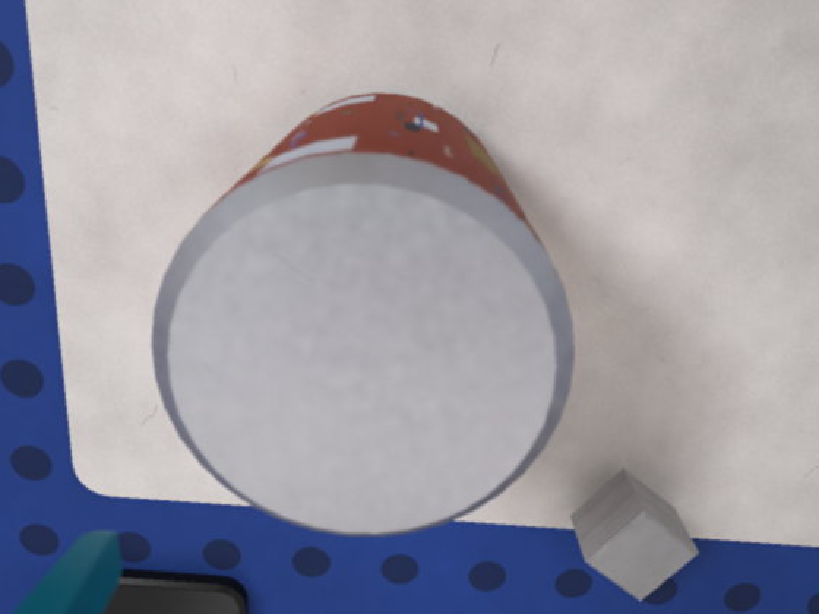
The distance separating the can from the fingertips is 47 mm.
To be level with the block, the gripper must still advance 125 mm.
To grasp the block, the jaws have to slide right.
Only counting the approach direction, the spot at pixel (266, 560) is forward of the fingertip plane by 153 mm.
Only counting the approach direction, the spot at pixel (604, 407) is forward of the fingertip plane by 152 mm.
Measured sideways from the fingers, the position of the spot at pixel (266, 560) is 64 mm to the left.
